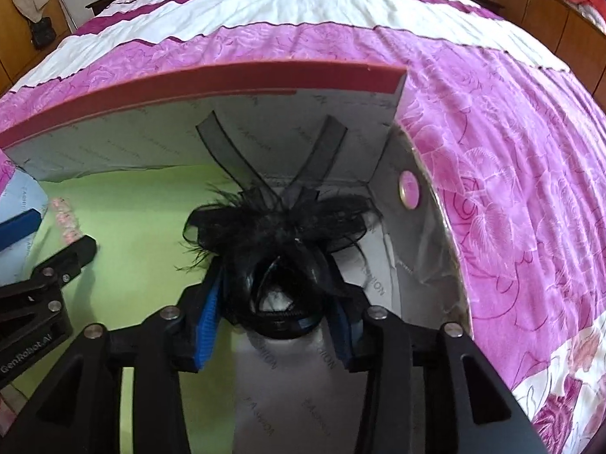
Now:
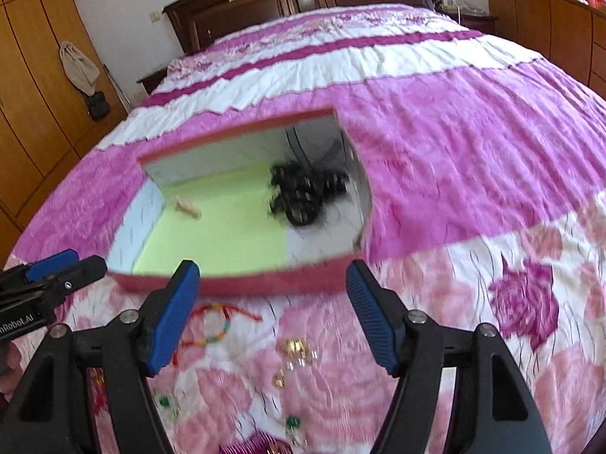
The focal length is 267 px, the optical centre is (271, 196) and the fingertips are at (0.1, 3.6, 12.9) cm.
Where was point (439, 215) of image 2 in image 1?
[518, 339]
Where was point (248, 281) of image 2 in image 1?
out of view
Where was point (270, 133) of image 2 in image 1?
[213, 103]
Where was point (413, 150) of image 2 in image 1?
[481, 178]
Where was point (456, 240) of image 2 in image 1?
[523, 378]
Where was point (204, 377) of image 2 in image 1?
out of view
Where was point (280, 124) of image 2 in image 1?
[236, 86]
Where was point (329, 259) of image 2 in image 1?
out of view
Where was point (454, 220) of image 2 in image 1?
[532, 346]
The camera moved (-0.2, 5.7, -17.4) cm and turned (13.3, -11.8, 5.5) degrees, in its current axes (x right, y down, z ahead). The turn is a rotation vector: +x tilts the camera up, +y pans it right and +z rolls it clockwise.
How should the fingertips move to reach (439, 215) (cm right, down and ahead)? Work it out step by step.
Same point in image 1: (518, 339)
Lens distortion: too large to triangulate
Depth ≈ 20.6 cm
Right of the camera ≈ 15.2 cm
Down from the camera ≈ 1.7 cm
From the fingertips = (right, down, depth) - fingertips = (15.2, 1.7, 20.6) - (0.1, 3.6, 12.9) = (15.1, -1.9, 7.7) cm
Between the fingers? no
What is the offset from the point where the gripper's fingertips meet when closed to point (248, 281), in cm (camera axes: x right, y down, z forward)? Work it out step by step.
Same point in image 1: out of view, so can't triangulate
Depth ≈ 19.6 cm
Right of the camera ≈ -1.8 cm
Down from the camera ≈ 6.4 cm
From the fingertips = (right, down, depth) - fingertips = (-1.8, 6.4, 19.6) - (0.1, 3.6, 12.9) = (-1.9, 2.8, 6.7) cm
Between the fingers? no
